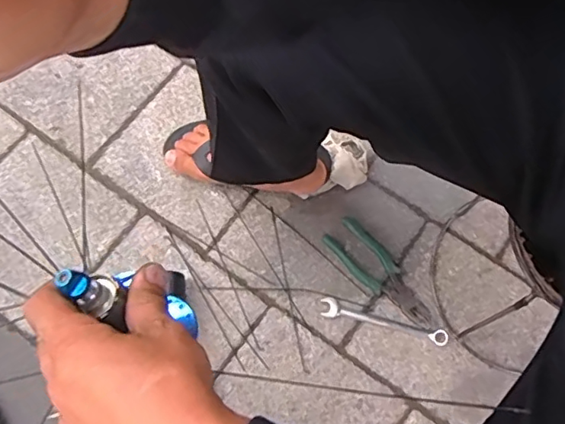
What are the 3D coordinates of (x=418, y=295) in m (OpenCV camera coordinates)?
(0.204, 0.126, 0.804)

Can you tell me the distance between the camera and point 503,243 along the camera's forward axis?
82.5cm

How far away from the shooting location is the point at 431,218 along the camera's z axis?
2.783 ft

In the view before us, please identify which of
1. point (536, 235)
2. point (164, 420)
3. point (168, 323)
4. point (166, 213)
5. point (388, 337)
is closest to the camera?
point (164, 420)

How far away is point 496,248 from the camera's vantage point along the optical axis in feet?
2.705

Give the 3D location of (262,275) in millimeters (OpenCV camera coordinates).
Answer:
(-30, 98, 836)

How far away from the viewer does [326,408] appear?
76.7 cm

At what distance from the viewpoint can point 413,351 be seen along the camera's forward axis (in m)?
0.781

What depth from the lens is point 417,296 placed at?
0.804 metres

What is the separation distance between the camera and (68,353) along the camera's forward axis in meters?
0.306

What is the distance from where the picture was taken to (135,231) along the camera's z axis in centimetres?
85.8

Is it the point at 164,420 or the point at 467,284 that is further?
the point at 467,284

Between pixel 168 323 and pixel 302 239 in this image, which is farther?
pixel 302 239

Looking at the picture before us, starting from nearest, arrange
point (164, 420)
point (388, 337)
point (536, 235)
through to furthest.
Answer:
point (164, 420), point (536, 235), point (388, 337)

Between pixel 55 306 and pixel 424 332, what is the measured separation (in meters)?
0.585

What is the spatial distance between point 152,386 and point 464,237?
644mm

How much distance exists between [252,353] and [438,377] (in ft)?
0.885

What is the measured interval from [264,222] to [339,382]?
0.268m

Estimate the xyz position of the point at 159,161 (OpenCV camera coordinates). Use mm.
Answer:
(-201, -83, 907)

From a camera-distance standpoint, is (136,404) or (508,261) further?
(508,261)

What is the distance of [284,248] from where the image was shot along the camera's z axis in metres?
0.847

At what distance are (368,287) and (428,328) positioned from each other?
10.5 centimetres

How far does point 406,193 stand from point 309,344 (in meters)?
0.285
